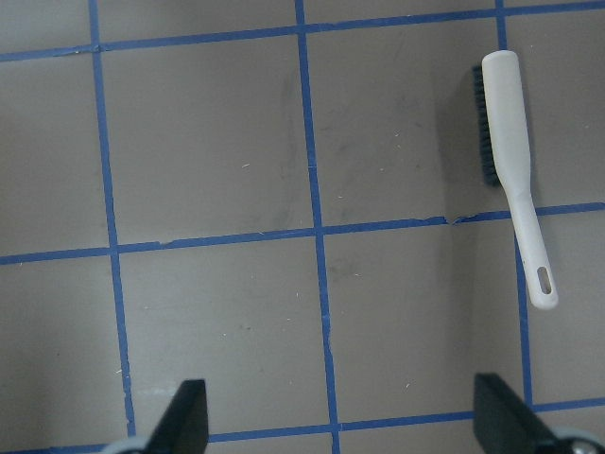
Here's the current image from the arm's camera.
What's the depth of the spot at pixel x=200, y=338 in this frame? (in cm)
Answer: Approx. 52.5 cm.
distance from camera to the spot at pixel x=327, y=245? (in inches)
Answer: Approx. 20.5 in.
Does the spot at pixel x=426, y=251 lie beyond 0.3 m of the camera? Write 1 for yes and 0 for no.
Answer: 1
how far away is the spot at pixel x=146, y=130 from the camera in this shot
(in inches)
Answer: Approx. 20.2 in.
